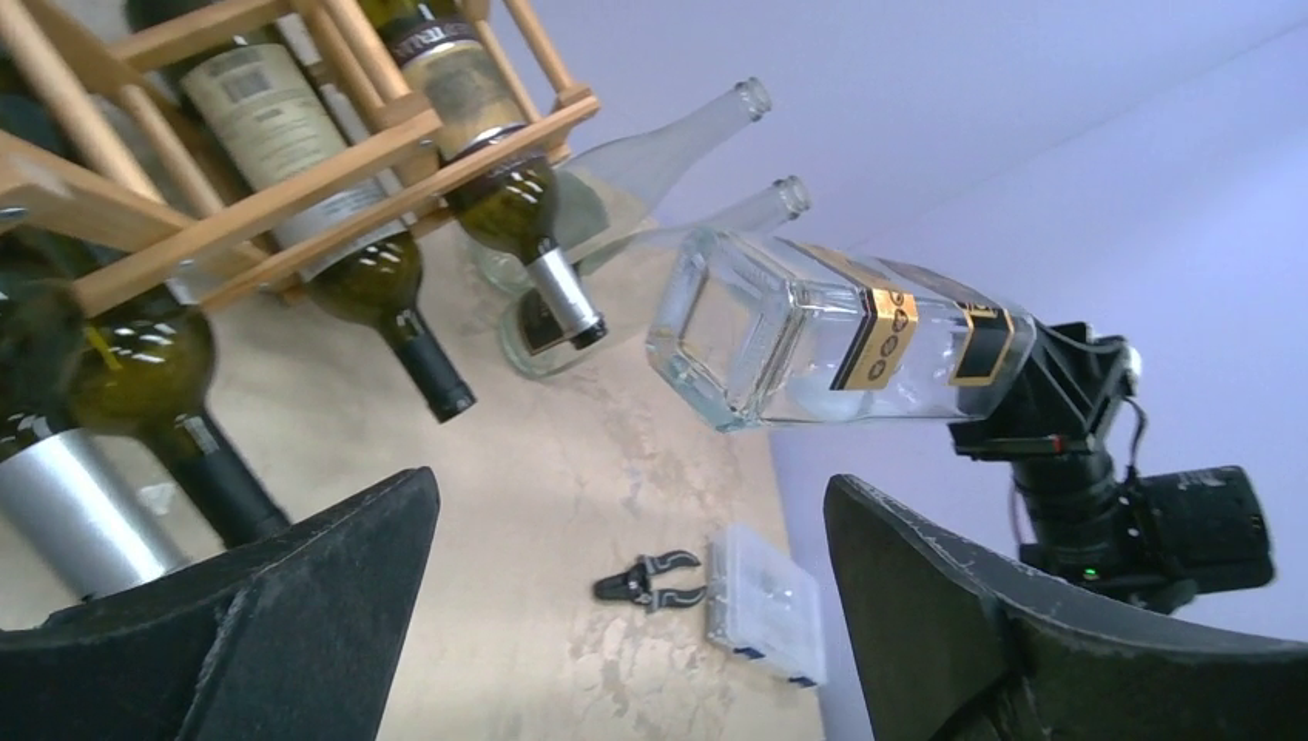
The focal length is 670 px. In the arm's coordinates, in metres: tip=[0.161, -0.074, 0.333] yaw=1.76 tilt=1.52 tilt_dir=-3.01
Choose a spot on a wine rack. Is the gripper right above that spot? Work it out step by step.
Wine rack: at (97, 204)
Spot straight below the gripper: (90, 689)
Gap right in the picture ≈ -0.105 m
Gap up in the picture ≈ 0.088 m
Picture right, in the arm's axes = (cos(yaw), sin(yaw)) = (cos(1.76), sin(1.76)) = (-0.188, 0.982)
Picture up, in the arm's axes = (-sin(yaw), cos(yaw)) = (-0.982, -0.188)
Move = gap right × picture right + gap up × picture up = -0.105 × (-0.188, 0.982) + 0.088 × (-0.982, -0.188) = (-0.067, -0.120) m
Target = tip + move = (0.161, -0.074) + (-0.067, -0.120) = (0.094, -0.194) m
Distance to move = √((-0.067)² + (-0.120)²) = 0.137 m
Lined up (within 0.02 m)? 0.137 ≥ 0.02, so no
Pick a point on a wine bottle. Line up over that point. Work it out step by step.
Wine bottle: at (623, 269)
Spot straight below the gripper: (90, 689)
Gap right in the picture ≈ 0.188 m
Gap up in the picture ≈ 0.339 m
Picture right, in the arm's axes = (cos(yaw), sin(yaw)) = (cos(1.76), sin(1.76)) = (-0.188, 0.982)
Picture up, in the arm's axes = (-sin(yaw), cos(yaw)) = (-0.982, -0.188)
Move = gap right × picture right + gap up × picture up = 0.188 × (-0.188, 0.982) + 0.339 × (-0.982, -0.188) = (-0.368, 0.121) m
Target = tip + move = (0.161, -0.074) + (-0.368, 0.121) = (-0.207, 0.047) m
Distance to move = √((-0.368)² + 0.121²) = 0.387 m
Lined up before the move (within 0.02 m)? 0.387 ≥ 0.02, so no
